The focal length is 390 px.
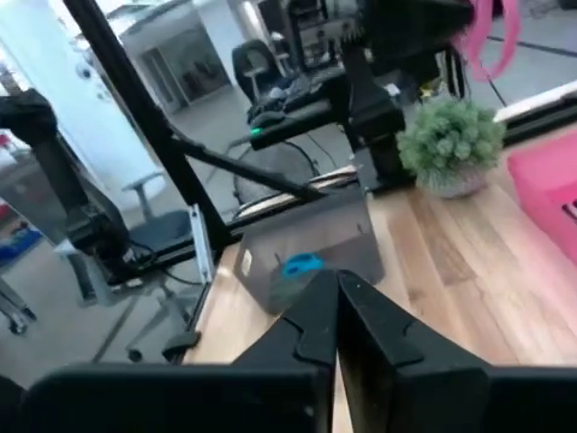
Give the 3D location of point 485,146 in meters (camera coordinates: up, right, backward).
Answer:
(0.094, 0.263, -0.514)

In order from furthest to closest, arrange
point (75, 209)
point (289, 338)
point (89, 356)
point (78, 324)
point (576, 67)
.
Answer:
point (576, 67) > point (78, 324) > point (89, 356) > point (75, 209) > point (289, 338)

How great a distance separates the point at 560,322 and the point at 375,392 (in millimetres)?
382

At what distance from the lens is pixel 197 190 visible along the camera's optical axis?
75.4 centimetres

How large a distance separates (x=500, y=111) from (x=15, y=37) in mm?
4270

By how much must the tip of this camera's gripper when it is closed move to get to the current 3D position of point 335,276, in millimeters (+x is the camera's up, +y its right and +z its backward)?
(4, -2, 7)

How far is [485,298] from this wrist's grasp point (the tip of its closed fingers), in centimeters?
37.4

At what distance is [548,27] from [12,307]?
5.906 m

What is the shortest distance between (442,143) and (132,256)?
68.2cm

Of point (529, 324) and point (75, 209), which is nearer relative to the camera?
point (529, 324)

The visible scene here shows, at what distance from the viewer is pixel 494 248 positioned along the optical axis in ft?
1.562

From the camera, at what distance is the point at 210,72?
4.897 meters

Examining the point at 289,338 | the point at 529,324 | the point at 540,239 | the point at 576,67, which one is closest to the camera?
the point at 289,338

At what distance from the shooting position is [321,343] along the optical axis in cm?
6.5

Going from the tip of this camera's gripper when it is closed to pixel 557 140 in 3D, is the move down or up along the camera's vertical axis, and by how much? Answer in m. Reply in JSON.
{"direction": "up", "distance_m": 0.119}

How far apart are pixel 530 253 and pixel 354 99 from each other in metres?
0.355

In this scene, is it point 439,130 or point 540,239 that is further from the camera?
point 439,130

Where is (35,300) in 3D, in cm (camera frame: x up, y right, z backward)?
(-73.8, -223.0, -350.0)

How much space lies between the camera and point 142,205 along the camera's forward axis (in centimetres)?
228.4

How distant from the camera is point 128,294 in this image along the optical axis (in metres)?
1.891

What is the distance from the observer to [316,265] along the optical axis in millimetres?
590

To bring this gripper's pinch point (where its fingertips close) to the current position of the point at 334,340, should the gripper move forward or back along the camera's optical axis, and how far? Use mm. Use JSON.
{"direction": "back", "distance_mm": 41}

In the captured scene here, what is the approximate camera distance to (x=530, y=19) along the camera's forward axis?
4869 mm

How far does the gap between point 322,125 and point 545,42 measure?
3894 millimetres

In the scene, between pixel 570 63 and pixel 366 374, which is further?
pixel 570 63

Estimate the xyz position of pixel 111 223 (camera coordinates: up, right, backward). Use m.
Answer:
(-0.014, -0.368, -0.824)

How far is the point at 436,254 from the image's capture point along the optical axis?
511 mm
